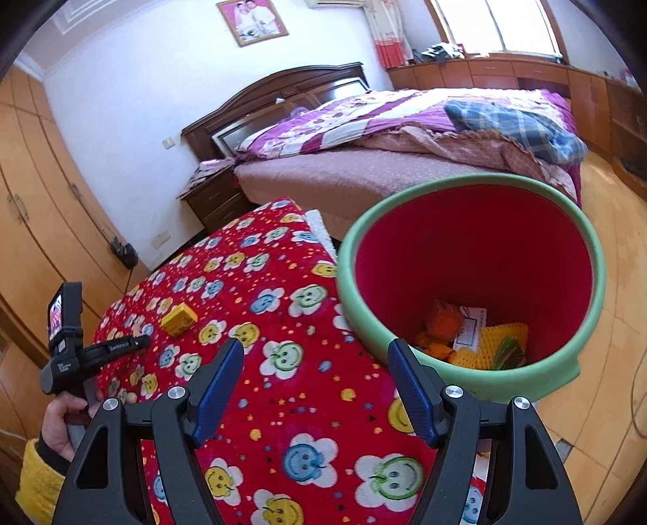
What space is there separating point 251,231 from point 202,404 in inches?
14.33

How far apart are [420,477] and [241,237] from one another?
40.5 cm

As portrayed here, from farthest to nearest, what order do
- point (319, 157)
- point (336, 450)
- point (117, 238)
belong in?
point (117, 238) > point (319, 157) > point (336, 450)

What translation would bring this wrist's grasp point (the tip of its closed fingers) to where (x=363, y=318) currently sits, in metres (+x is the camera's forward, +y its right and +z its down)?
(0.032, 0.029, -0.008)

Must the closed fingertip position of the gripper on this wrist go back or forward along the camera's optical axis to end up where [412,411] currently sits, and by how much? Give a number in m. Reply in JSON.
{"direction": "back", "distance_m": 0.052}

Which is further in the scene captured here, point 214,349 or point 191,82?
point 191,82

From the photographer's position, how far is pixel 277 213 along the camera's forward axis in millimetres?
414

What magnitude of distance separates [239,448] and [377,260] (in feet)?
0.715

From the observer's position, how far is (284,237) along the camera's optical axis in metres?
0.332

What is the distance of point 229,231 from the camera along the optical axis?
45.2cm

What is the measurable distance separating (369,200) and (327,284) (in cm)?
52.5

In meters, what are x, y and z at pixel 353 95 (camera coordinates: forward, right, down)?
(2.163, 0.381, -1.947)

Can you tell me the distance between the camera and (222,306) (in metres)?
0.279

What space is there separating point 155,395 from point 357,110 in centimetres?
194.9

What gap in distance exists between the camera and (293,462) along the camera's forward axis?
0.125 metres

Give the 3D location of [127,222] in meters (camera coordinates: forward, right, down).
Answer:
(1.604, -1.592, -0.450)

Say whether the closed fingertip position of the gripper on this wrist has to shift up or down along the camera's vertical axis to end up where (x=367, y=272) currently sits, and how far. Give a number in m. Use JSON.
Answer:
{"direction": "up", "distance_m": 0.040}

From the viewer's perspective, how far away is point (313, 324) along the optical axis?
7.85 inches

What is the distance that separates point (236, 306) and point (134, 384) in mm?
187

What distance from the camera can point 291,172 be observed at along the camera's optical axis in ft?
3.392

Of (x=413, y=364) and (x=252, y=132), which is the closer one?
(x=413, y=364)

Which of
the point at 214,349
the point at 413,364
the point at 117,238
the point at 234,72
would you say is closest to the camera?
the point at 413,364

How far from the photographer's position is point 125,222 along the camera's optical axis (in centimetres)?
159.9

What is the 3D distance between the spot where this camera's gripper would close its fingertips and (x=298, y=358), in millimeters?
65

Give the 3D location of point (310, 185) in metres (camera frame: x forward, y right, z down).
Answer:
(0.911, -0.028, -0.344)

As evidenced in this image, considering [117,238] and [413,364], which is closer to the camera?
[413,364]

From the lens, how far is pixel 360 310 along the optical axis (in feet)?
0.542
